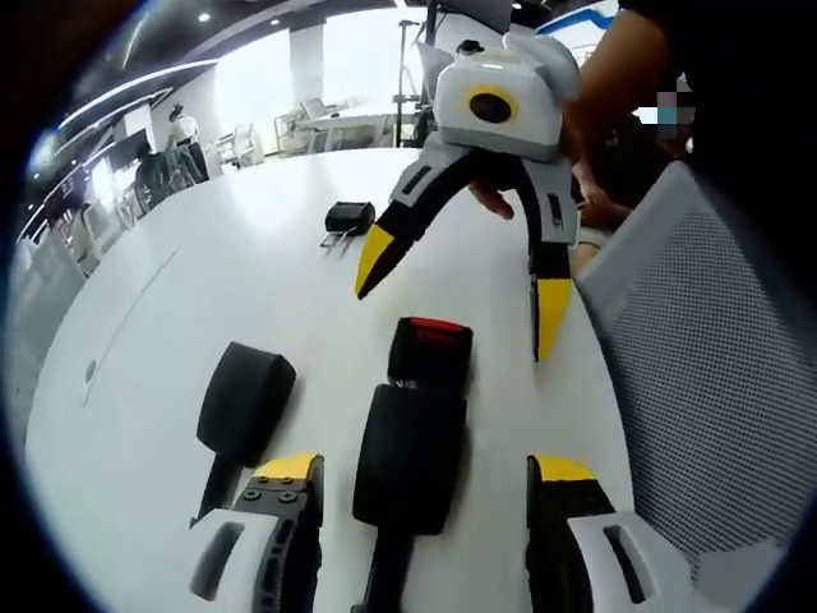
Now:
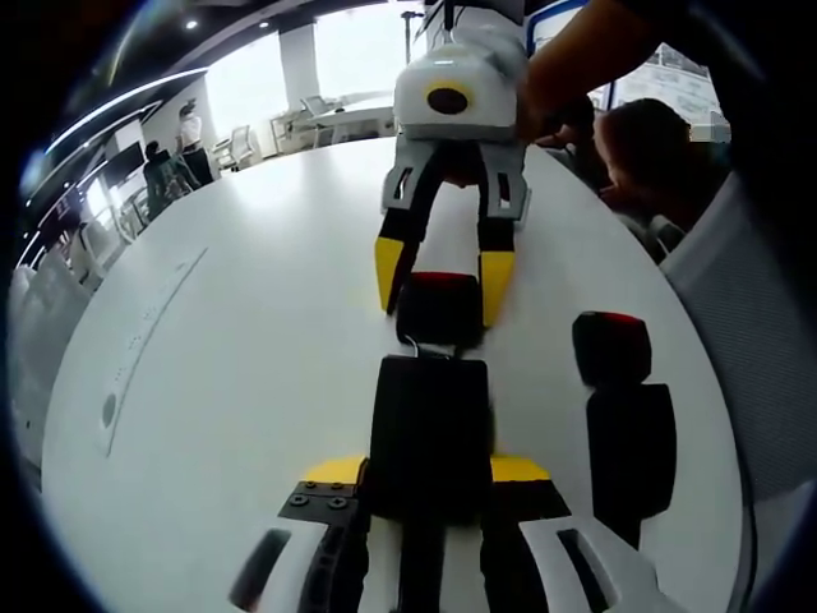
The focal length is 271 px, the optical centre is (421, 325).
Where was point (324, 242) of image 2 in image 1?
[251, 249]
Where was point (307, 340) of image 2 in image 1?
[213, 323]
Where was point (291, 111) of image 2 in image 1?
[295, 110]
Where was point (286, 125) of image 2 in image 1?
[289, 124]
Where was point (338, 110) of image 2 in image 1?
[334, 115]
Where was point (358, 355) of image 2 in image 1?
[236, 336]
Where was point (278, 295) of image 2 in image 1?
[208, 290]
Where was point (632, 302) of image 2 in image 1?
[506, 309]
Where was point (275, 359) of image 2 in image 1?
[192, 335]
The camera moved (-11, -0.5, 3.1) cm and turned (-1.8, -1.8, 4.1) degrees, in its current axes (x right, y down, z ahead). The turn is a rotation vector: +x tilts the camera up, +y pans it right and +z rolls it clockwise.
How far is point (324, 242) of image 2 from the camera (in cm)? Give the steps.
In image 1: (251, 249)
Lens distortion: too large to triangulate
Estimated depth ≈ 24.6 cm
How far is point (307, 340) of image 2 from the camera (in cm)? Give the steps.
In image 1: (213, 323)
Lens distortion: too large to triangulate
Estimated depth ≈ 17.3 cm
